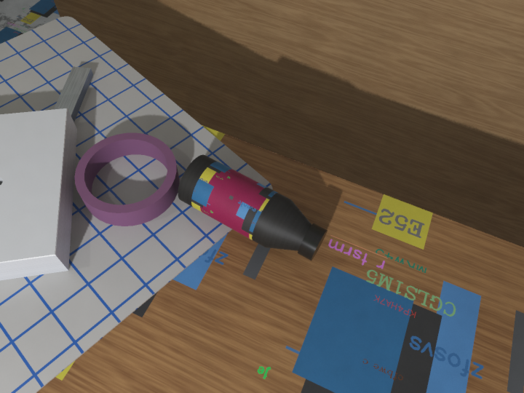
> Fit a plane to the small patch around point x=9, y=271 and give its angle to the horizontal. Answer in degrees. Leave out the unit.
90
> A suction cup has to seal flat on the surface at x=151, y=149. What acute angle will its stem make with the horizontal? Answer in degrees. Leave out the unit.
0
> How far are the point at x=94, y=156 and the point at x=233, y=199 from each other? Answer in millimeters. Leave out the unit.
150
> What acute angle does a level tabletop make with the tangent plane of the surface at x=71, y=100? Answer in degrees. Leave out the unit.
0
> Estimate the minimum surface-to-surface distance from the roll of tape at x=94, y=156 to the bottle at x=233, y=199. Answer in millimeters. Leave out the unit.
11
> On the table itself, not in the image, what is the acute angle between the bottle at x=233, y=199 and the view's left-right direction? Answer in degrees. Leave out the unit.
31
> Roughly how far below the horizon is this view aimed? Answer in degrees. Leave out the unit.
57
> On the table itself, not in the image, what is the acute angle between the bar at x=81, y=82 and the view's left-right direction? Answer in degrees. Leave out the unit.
87
